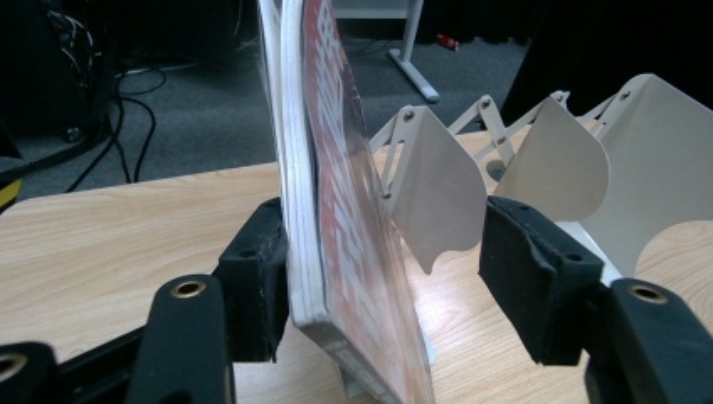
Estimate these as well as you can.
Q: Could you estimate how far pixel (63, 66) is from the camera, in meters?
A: 1.131 m
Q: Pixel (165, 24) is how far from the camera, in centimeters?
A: 151.0 cm
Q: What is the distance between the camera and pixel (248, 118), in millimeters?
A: 1523 mm
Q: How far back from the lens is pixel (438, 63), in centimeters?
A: 208.5 cm
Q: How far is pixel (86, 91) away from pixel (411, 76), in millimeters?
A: 1409 mm
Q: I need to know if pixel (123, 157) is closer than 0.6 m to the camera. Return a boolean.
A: false
